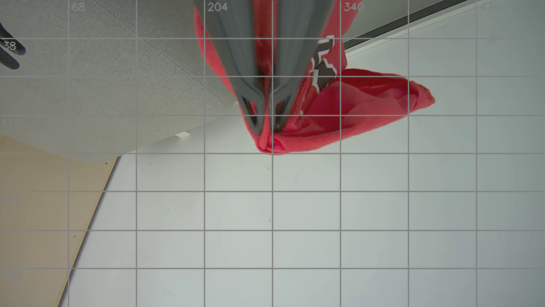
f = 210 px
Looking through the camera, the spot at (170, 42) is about 45 centimetres away.
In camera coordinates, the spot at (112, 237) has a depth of 114 centimetres.
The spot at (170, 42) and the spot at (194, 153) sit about 65 centimetres from each other.
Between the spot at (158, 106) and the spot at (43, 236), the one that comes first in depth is the spot at (158, 106).
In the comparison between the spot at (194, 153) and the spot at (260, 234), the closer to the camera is the spot at (260, 234).
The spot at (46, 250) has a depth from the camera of 111 centimetres.
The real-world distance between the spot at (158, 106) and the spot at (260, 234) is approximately 47 centimetres.
